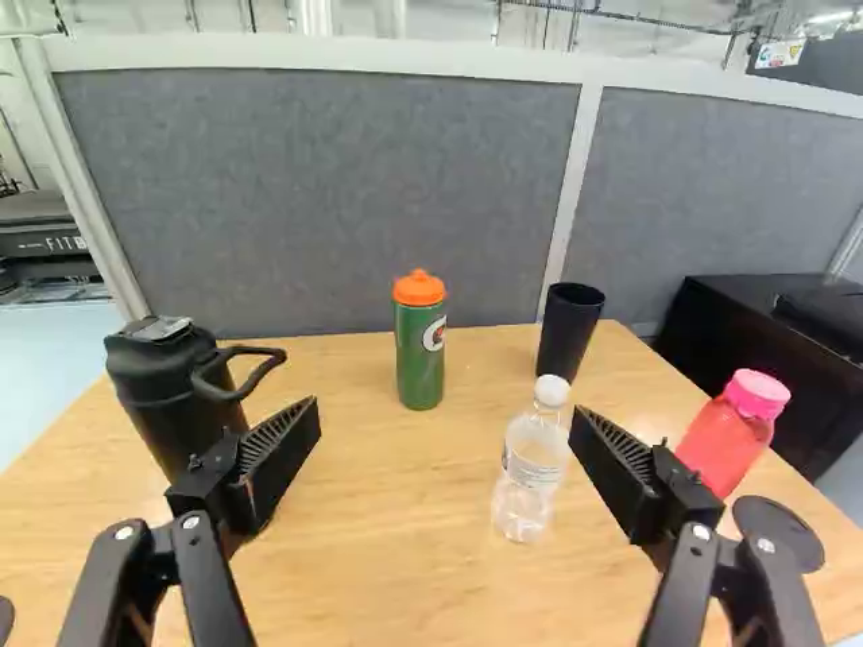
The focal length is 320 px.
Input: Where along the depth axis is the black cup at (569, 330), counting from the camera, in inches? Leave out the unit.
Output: 20.1
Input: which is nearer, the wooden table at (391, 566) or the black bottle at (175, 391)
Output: black bottle
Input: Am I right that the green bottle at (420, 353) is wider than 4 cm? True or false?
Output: true
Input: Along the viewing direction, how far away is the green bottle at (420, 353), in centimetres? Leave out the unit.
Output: 46.1
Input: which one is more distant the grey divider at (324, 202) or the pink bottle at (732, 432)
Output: grey divider
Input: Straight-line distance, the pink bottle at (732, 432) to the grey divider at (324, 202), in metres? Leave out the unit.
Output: 0.684
